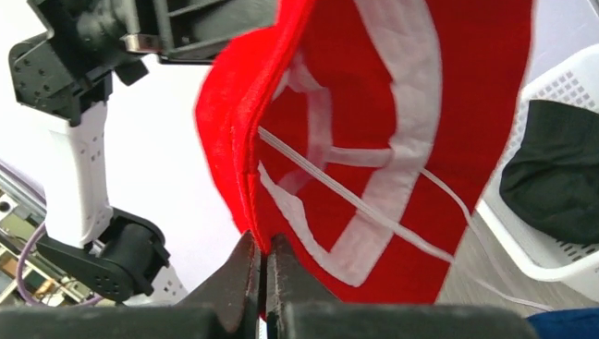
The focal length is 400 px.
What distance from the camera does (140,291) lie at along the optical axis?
470mm

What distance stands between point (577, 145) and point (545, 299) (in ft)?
0.746

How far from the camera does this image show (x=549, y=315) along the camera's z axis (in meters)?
0.191

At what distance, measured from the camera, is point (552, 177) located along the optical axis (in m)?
0.575

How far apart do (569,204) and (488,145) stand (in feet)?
1.199

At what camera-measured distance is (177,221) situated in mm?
857

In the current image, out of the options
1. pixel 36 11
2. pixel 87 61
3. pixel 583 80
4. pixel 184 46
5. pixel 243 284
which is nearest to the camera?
pixel 243 284

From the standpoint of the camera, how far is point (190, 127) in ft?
2.527

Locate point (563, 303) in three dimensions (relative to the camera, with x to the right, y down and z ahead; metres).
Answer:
(0.302, 0.154, 0.468)

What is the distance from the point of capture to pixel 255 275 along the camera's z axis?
9.8 cm

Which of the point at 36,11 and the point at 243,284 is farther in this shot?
the point at 36,11

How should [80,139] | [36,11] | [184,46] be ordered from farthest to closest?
[80,139] → [36,11] → [184,46]

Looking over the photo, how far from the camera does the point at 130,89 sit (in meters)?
0.741

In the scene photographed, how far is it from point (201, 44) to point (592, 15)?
697 mm

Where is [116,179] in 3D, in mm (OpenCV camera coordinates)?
(-385, 21, 815)

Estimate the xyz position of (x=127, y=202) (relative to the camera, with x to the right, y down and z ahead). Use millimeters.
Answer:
(-376, 72, 843)

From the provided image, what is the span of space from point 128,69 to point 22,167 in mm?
641

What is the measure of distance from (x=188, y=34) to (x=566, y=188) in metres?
0.529

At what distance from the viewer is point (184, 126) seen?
768 millimetres

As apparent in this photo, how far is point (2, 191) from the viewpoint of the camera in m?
0.817

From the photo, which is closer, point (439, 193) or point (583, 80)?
point (439, 193)

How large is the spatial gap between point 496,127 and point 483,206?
1.005 ft

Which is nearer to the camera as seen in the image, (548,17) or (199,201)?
(548,17)
